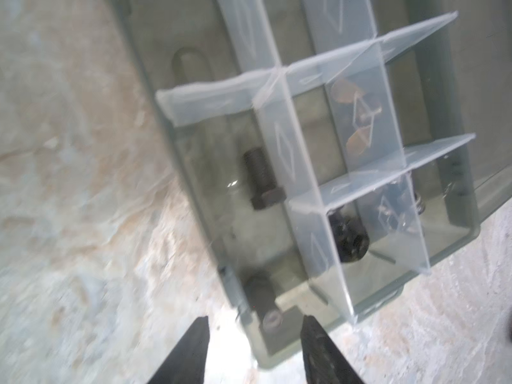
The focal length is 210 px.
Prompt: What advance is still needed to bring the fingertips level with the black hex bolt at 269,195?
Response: 2.7 inches

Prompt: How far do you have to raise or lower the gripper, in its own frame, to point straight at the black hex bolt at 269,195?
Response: 1.1 inches up

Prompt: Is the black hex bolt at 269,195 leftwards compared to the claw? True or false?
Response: false

